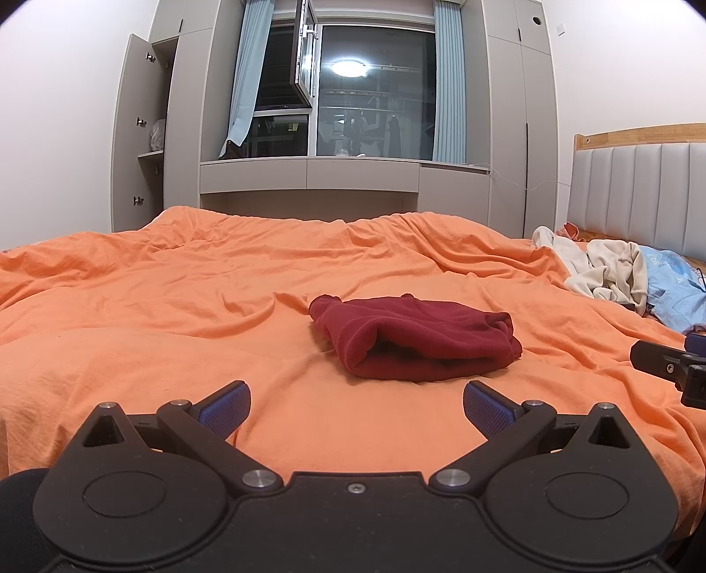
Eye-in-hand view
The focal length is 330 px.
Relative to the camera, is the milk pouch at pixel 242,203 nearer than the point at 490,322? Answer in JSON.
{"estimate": null}
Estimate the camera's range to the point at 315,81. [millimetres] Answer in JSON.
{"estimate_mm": 2235}
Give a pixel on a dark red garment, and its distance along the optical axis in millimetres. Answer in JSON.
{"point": [413, 337], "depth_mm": 304}
